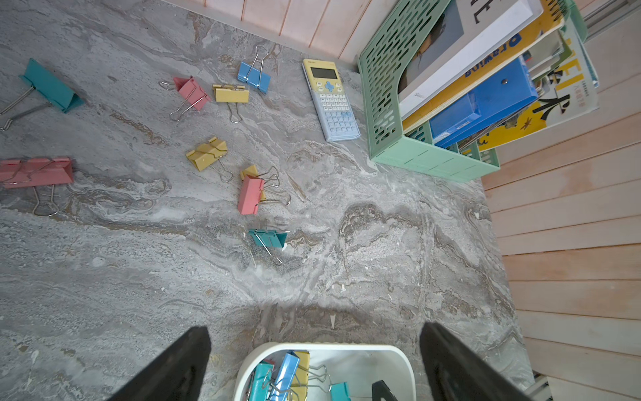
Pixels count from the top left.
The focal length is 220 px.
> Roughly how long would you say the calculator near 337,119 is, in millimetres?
163
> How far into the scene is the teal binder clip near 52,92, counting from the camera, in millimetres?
259
